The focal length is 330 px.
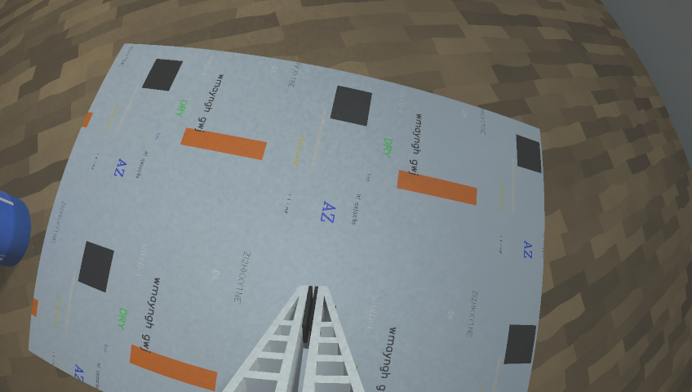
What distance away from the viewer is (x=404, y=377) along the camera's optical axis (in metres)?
0.145

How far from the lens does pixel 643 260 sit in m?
0.186

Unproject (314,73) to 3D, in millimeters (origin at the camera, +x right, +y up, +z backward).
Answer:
(-19, 72, -184)

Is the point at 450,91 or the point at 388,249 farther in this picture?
the point at 450,91

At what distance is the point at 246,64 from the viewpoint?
0.180m

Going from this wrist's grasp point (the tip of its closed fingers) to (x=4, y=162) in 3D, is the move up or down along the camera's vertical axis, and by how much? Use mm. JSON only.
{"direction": "up", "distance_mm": 60}

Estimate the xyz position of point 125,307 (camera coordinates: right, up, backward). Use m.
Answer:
(-0.113, -0.057, -0.134)

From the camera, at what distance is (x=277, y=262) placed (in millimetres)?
152

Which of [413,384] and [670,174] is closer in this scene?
[413,384]

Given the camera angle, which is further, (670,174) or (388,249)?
(670,174)

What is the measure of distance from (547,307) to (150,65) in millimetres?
290

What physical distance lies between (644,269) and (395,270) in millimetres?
222

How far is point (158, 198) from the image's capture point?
0.498 feet

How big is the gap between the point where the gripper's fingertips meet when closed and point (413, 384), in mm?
79

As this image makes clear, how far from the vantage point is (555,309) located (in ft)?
0.541

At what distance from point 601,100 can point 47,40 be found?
0.483m

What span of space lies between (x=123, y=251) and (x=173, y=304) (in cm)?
3.9

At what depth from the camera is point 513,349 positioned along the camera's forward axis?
155mm

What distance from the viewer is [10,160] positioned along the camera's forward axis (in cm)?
14.0

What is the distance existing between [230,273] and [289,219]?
3.9 centimetres

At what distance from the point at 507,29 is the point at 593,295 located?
21.5cm

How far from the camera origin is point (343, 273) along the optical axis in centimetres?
15.5

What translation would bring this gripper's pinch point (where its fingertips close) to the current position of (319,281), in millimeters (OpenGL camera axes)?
(-1, -4, -36)

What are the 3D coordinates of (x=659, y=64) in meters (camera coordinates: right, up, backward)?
(0.433, 0.181, -0.277)
